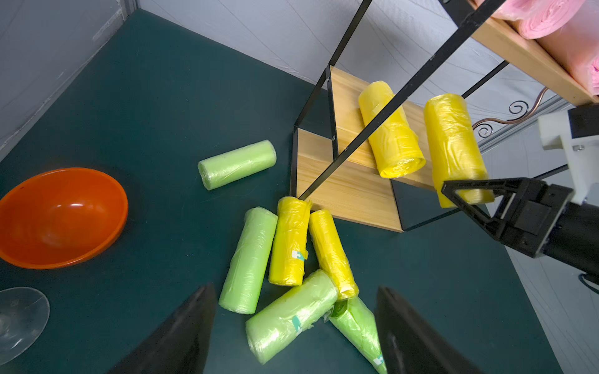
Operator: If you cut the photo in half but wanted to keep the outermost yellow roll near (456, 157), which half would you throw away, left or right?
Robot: Left.
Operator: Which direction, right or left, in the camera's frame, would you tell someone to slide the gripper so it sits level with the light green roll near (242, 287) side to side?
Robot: Left.
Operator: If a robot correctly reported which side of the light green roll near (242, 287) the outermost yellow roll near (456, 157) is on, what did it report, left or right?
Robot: Right.
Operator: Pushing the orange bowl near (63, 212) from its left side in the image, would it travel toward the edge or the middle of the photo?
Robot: The middle.
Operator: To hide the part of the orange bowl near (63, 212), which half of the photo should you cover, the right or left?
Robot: Left.
